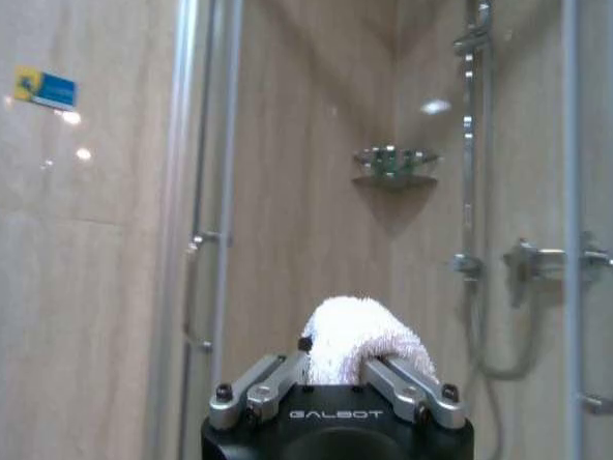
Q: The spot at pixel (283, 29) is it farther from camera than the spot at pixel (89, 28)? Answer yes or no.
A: yes
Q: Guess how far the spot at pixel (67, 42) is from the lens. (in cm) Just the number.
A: 86.2
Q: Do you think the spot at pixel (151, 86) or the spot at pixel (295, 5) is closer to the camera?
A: spot at pixel (151, 86)
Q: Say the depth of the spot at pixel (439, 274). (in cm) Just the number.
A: 112.6
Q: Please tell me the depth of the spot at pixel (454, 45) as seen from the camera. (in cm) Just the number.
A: 108.3
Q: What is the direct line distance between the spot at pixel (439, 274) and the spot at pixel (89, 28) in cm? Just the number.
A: 115.9
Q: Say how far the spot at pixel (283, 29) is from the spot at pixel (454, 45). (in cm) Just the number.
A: 56.1
